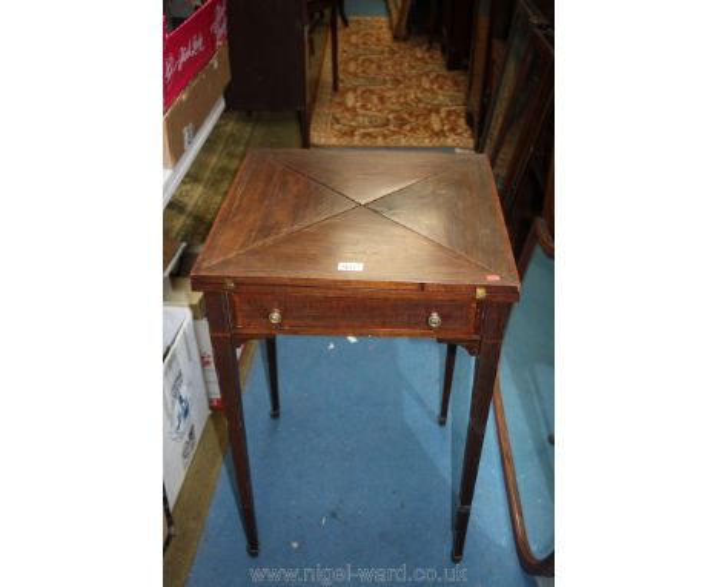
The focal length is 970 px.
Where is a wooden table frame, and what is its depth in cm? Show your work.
Pixel: (371, 294)
Opposite edges: (195, 266), (518, 285)
Apparent size = √((518 - 195)² + (285 - 266)²) = 324 px
Physical size ≈ 59.8 cm
Depth = focal length × physical size / apparent size = 970 × 59.8 / 324 = 179.0 cm
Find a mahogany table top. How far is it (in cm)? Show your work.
Pixel: (361, 223)
Opposite edges: (214, 223), (503, 226)
Apparent size = √((503 - 214)² + (226 - 223)²) = 289 px
Physical size ≈ 55.6 cm
Depth = focal length × physical size / apparent size = 970 × 55.6 / 289 = 186.6 cm
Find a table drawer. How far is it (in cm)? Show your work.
Pixel: (352, 312)
Opposite edges: (232, 312), (472, 315)
Apparent size = √((472 - 232)² + (315 - 312)²) = 240 px
Physical size ≈ 43.8 cm
Depth = focal length × physical size / apparent size = 970 × 43.8 / 240 = 177.0 cm
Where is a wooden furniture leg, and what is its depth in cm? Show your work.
Pixel: (477, 418)
Opposite edges: (455, 560), (495, 305)
Apparent size = √((495 - 455)² + (560 - 305)²) = 258 px
Physical size ≈ 49.6 cm
Depth = focal length × physical size / apparent size = 970 × 49.6 / 258 = 186.5 cm
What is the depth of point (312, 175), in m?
2.024
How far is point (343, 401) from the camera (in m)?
2.595
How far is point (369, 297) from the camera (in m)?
1.746
